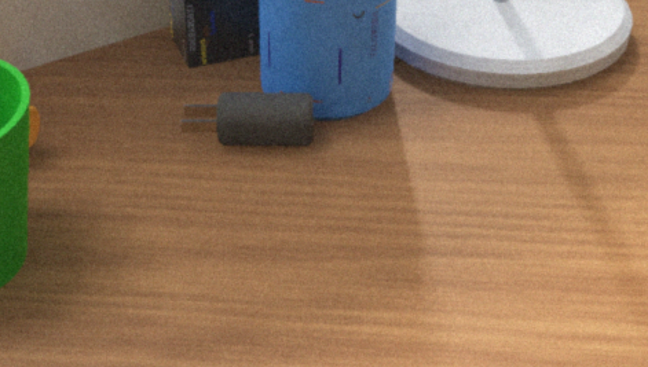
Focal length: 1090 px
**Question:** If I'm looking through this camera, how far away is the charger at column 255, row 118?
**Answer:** 0.493 m.

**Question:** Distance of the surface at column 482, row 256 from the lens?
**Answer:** 0.449 m.

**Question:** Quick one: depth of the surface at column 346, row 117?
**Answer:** 0.522 m.

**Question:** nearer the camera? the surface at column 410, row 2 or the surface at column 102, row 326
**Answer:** The surface at column 102, row 326.

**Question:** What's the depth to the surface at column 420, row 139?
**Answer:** 0.514 m.

